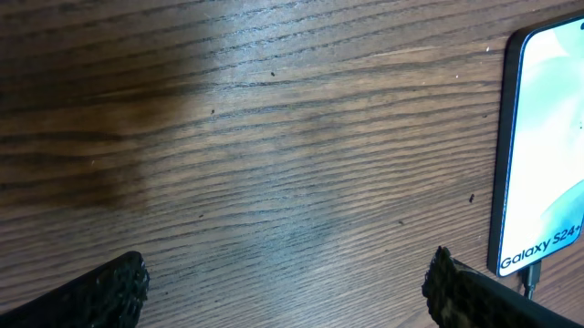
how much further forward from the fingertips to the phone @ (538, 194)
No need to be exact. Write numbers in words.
Eight centimetres.
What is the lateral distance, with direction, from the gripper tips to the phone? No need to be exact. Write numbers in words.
Fifteen centimetres to the right.
